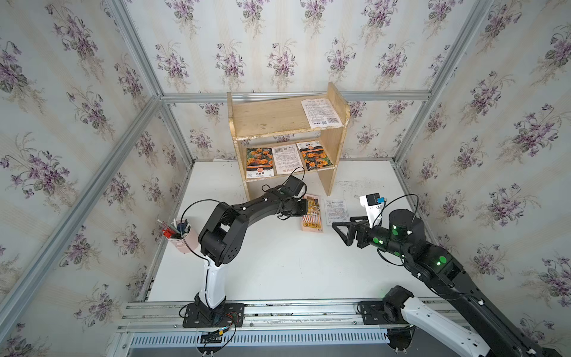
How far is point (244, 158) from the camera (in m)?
0.937
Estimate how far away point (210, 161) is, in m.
1.250
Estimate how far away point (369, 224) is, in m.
0.585
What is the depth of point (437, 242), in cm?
97.1
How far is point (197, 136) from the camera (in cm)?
114.6
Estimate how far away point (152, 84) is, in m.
0.889
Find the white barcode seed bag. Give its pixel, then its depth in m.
(318, 112), 0.782 m
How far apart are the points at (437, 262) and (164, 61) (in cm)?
110.7
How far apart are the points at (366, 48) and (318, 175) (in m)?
0.601
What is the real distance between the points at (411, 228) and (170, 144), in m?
1.079
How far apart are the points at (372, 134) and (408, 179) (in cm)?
31.8
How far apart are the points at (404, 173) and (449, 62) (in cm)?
57.0
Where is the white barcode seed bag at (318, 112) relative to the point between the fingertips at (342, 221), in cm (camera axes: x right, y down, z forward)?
-5.9, -37.5, 10.2
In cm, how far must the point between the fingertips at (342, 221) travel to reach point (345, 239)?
9.1
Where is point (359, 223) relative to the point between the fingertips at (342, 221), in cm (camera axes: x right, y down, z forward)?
2.2, -1.3, -9.7
